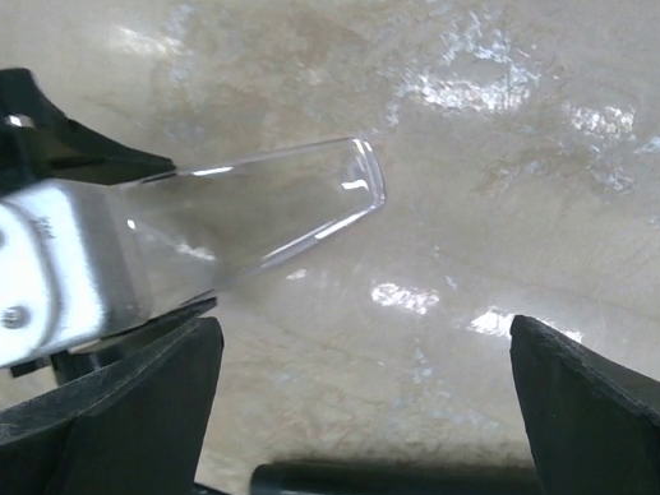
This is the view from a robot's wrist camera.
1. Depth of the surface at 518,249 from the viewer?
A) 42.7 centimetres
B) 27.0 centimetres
B
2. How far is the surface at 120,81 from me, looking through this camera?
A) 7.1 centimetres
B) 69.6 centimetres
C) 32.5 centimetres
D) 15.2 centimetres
C
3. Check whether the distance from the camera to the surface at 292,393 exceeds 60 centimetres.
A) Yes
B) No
B
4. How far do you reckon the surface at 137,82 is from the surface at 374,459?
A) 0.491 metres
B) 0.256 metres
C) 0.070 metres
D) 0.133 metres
B
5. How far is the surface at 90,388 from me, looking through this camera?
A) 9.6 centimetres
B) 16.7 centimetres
A
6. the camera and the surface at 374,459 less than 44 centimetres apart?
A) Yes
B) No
A
